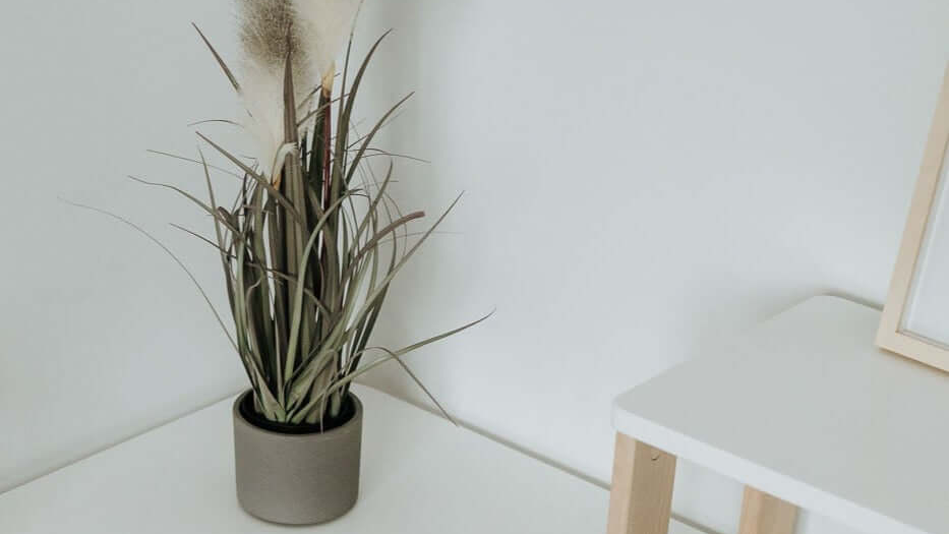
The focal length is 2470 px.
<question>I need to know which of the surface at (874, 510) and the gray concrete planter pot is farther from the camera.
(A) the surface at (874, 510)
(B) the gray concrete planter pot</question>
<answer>(B) the gray concrete planter pot</answer>
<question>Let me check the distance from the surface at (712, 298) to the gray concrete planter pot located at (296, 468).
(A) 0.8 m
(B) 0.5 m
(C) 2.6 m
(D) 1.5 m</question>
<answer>(B) 0.5 m</answer>
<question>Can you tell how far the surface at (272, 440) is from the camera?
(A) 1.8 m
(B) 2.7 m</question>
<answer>(B) 2.7 m</answer>
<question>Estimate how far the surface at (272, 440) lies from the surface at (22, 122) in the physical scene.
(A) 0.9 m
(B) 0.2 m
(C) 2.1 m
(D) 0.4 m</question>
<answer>(D) 0.4 m</answer>
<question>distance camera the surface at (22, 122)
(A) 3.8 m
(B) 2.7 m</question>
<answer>(B) 2.7 m</answer>
